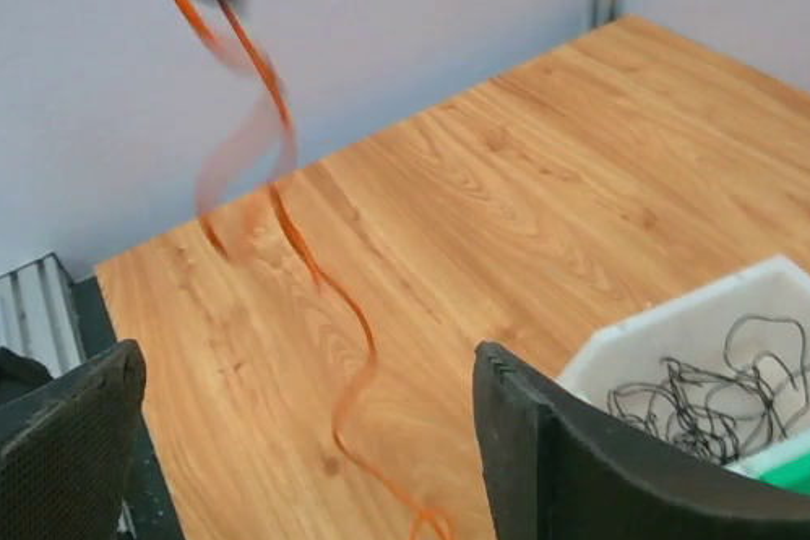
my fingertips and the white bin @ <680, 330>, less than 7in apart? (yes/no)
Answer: no
